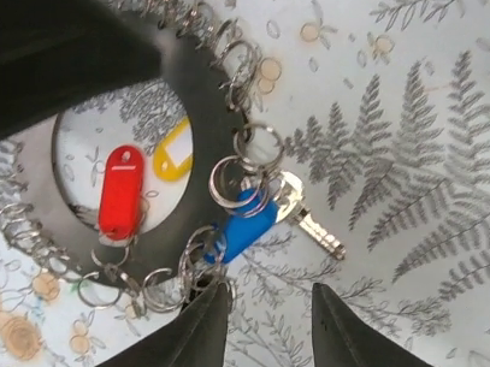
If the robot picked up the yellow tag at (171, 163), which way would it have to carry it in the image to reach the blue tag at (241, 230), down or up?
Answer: down
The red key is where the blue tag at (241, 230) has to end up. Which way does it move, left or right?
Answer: left
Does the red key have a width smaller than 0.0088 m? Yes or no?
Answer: no
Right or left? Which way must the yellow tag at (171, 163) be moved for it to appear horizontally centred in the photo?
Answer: right
